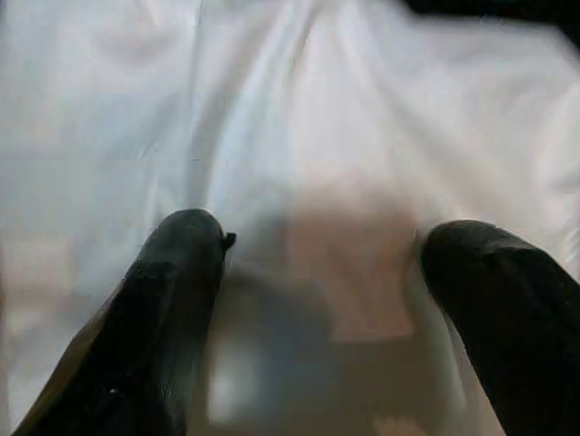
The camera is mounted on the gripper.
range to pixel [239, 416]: 9cm
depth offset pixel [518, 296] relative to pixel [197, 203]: -5cm
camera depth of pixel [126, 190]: 11cm
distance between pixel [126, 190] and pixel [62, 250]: 2cm
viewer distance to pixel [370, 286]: 11cm
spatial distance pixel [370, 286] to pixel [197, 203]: 5cm
